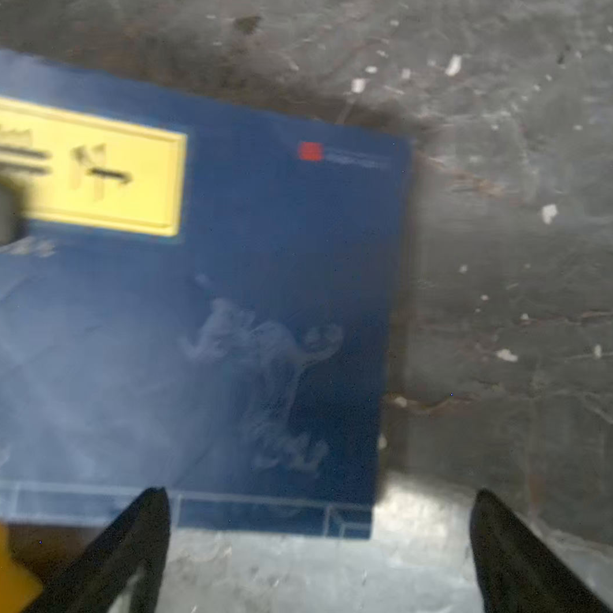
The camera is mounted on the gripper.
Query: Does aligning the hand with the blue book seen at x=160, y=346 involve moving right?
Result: No.
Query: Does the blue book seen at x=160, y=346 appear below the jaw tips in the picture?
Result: No.
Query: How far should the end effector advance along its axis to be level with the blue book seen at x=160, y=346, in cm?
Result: Around 4.4 centimetres to go.
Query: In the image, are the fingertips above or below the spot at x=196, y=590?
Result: In the image, the fingertips are above the spot at x=196, y=590.
